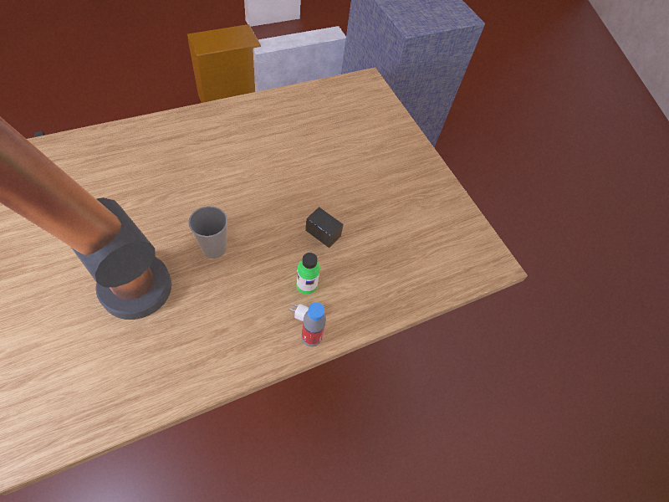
**Estimate depth: the surface at [196, 89].**
In this image, the depth of the surface at [196, 89] is roughly 2.417 m.

**What depth does the camera see the cup at [209, 226] at?**
The camera depth at the cup at [209, 226] is 0.984 m.

**How far is it from the bottle at [314, 325] over to the surface at [88, 238]?**
The 3D distance between the bottle at [314, 325] and the surface at [88, 238] comes to 0.398 m.

**Is the bottle at [314, 325] less than 0.5 m out from the lens? Return a boolean.**
false

**What is the depth value of the block at [324, 227]?**
Judging by eye, the block at [324, 227] is 1.009 m from the camera.

**For my depth test, please say which of the surface at [300, 319] and the surface at [233, 105] is the farther object.**
Of the pair the surface at [300, 319] and the surface at [233, 105], the one farther out is the surface at [233, 105].

**Estimate how far from the lens the surface at [164, 246] is.**
The surface at [164, 246] appears at a camera distance of 0.998 m.

**What is the true 3D distance from the block at [324, 227] to the cup at [209, 226]?**
The distance of the block at [324, 227] from the cup at [209, 226] is about 0.252 m.

